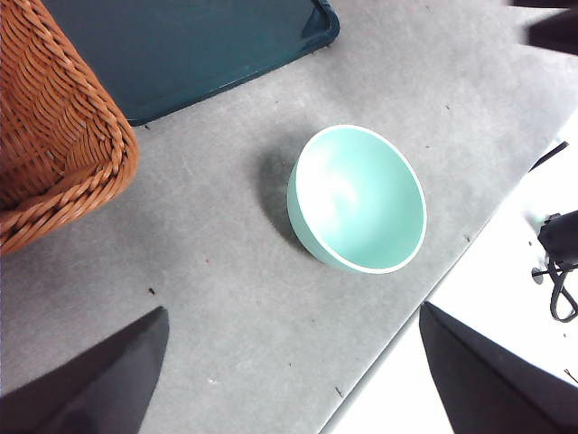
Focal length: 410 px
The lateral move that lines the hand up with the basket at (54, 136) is 15.1 centimeters left.
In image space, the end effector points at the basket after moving up.
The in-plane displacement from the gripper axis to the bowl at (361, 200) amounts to 6.0 centimeters right and 4.6 centimeters down.
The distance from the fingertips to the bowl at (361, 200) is 26.5 centimeters.
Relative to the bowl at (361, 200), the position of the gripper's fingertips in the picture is lower.
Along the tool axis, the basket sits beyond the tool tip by 15.2 centimeters.
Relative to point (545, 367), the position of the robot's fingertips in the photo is higher.
